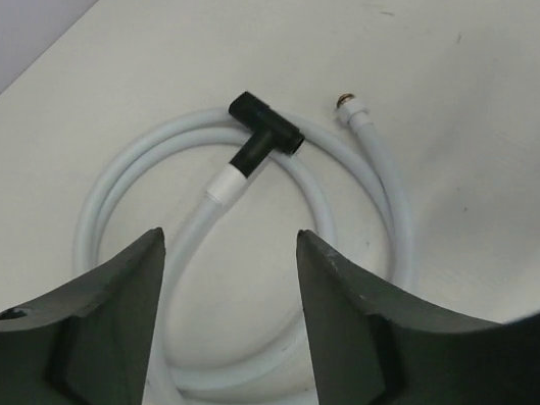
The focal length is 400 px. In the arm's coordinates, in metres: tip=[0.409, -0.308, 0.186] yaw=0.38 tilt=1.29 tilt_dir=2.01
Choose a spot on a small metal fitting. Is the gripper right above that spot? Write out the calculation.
Small metal fitting: at (346, 102)
Where the gripper would land: (273, 301)
Error right in the picture ≈ 0.069 m
Error up in the picture ≈ 0.159 m
Picture right, in the arm's axes = (cos(yaw), sin(yaw)) = (cos(0.38), sin(0.38)) = (0.929, 0.371)
Picture up, in the arm's axes = (-sin(yaw), cos(yaw)) = (-0.371, 0.929)
Move = error right × picture right + error up × picture up = 0.069 × (0.929, 0.371) + 0.159 × (-0.371, 0.929) = (0.005, 0.173) m
Target = tip + move = (0.409, -0.308) + (0.005, 0.173) = (0.414, -0.135) m
Distance to move = √(0.005² + 0.173²) = 0.173 m
Lined up (within 0.02 m)? 0.173 ≥ 0.02, so no
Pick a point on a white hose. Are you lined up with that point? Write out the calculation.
White hose: at (392, 187)
Where the gripper would land: (273, 301)
Error right in the picture ≈ 0.097 m
Error up in the picture ≈ 0.083 m
Picture right, in the arm's axes = (cos(yaw), sin(yaw)) = (cos(0.38), sin(0.38)) = (0.929, 0.371)
Picture up, in the arm's axes = (-sin(yaw), cos(yaw)) = (-0.371, 0.929)
Move = error right × picture right + error up × picture up = 0.097 × (0.929, 0.371) + 0.083 × (-0.371, 0.929) = (0.059, 0.113) m
Target = tip + move = (0.409, -0.308) + (0.059, 0.113) = (0.468, -0.195) m
Distance to move = √(0.059² + 0.113²) = 0.127 m
Lined up (within 0.02 m)? 0.127 ≥ 0.02, so no
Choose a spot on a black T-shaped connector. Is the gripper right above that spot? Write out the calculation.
Black T-shaped connector: at (264, 133)
Where the gripper would land: (273, 301)
Error right in the picture ≈ 0.000 m
Error up in the picture ≈ 0.128 m
Picture right, in the arm's axes = (cos(yaw), sin(yaw)) = (cos(0.38), sin(0.38)) = (0.929, 0.371)
Picture up, in the arm's axes = (-sin(yaw), cos(yaw)) = (-0.371, 0.929)
Move = error right × picture right + error up × picture up = 0.000 × (0.929, 0.371) + 0.128 × (-0.371, 0.929) = (-0.047, 0.119) m
Target = tip + move = (0.409, -0.308) + (-0.047, 0.119) = (0.362, -0.189) m
Distance to move = √((-0.047)² + 0.119²) = 0.128 m
Lined up (within 0.02 m)? 0.128 ≥ 0.02, so no
